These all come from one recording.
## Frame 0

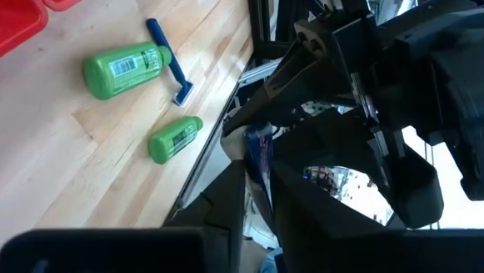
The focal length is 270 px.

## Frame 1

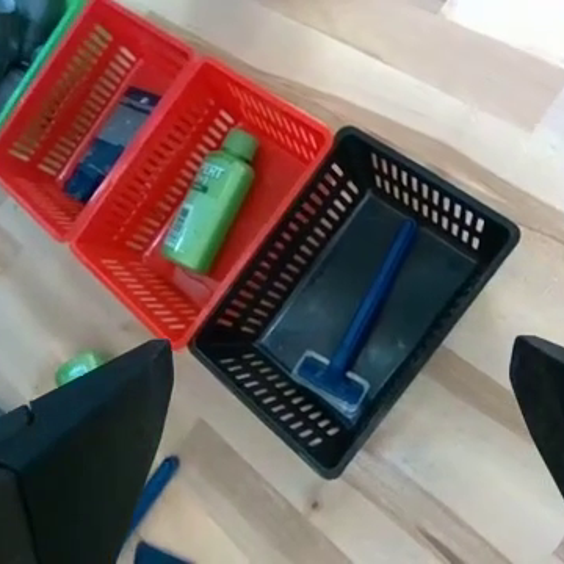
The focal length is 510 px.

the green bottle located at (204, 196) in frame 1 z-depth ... 33.4cm.
